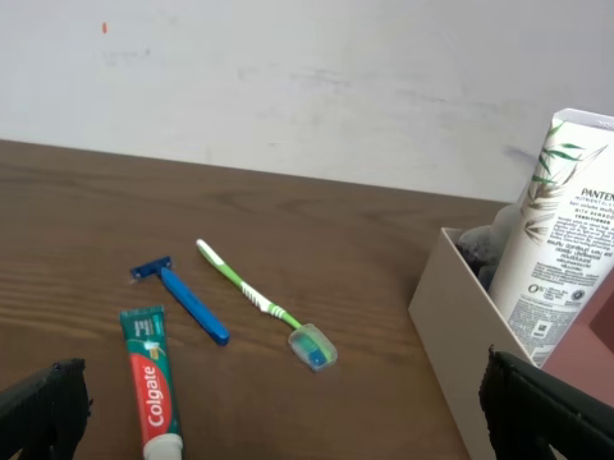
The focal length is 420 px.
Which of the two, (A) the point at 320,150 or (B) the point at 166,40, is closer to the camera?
(B) the point at 166,40

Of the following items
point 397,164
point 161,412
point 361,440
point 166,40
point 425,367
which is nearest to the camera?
point 161,412

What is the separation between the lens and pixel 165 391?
0.254m

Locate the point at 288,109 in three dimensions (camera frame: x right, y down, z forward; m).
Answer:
(-0.027, -0.167, 0.575)

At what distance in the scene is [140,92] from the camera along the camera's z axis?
54.6 centimetres

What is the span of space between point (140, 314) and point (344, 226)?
278mm

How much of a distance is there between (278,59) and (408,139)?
0.718 feet

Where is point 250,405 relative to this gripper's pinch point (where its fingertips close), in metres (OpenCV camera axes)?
(-0.031, 0.085, 0.184)

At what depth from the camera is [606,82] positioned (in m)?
0.596

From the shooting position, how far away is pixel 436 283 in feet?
1.139

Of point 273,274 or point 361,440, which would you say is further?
point 273,274

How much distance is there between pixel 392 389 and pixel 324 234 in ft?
0.707

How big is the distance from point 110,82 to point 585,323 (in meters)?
0.617

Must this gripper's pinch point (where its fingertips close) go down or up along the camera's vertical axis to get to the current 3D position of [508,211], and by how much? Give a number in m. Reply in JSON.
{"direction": "up", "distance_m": 0.048}

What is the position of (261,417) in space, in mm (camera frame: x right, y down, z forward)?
(-31, 125, 274)

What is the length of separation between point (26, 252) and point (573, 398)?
0.423 meters

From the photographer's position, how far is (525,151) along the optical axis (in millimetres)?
640

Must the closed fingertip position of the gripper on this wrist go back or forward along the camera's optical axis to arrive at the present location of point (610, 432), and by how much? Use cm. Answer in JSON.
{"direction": "back", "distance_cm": 2.9}

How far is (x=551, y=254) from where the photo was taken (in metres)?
0.256

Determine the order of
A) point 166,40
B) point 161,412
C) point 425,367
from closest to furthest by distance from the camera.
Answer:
point 161,412, point 425,367, point 166,40

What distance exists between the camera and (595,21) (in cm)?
55.2

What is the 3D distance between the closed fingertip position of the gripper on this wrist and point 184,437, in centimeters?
19.4

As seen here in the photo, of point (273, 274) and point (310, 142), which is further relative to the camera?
point (310, 142)

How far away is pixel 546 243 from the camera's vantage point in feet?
0.834

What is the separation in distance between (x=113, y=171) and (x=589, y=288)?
520mm

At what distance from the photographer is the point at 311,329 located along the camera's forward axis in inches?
13.13

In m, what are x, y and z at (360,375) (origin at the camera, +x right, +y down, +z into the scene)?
(0.040, 0.111, 0.322)
